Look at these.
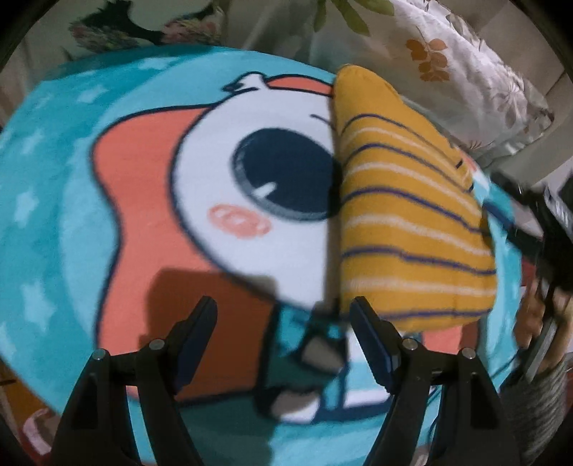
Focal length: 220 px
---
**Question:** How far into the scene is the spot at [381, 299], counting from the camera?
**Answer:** 12.9 centimetres.

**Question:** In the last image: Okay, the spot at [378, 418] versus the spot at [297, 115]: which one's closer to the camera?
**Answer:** The spot at [378, 418].

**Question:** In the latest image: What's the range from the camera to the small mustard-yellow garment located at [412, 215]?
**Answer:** 14.6 centimetres.

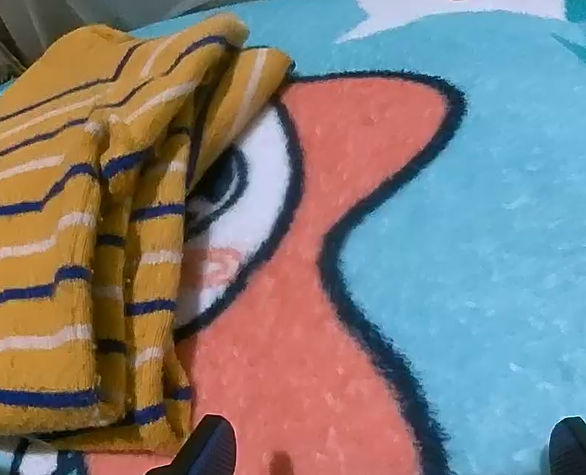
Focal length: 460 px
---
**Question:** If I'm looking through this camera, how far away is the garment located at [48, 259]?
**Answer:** 16.5 centimetres.

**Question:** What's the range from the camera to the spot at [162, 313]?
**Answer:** 17.0 centimetres.

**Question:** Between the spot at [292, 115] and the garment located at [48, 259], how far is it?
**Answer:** 14.8 centimetres.

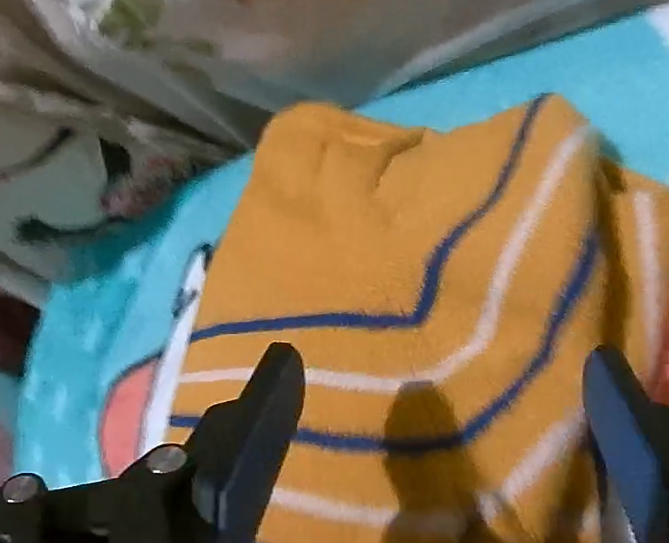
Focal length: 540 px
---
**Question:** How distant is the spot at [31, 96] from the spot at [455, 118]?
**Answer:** 36.7 centimetres.

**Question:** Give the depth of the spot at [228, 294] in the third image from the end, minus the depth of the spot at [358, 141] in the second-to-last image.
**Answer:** -7.5 centimetres.

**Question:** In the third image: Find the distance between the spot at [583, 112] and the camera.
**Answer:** 20.0 centimetres.

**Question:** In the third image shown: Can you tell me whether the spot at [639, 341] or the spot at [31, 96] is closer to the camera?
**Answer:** The spot at [639, 341].

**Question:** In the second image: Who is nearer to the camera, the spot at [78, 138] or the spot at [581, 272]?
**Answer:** The spot at [581, 272].

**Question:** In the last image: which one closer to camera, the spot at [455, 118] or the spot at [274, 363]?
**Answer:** The spot at [274, 363].

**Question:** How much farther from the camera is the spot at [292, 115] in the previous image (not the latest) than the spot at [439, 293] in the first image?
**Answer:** 11.1 centimetres.

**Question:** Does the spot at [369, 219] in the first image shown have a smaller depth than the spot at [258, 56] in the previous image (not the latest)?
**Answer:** Yep.

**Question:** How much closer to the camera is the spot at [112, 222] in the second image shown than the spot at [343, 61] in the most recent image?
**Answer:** 11.0 centimetres.

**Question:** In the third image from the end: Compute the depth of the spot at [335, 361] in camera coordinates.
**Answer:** 15.4 centimetres.

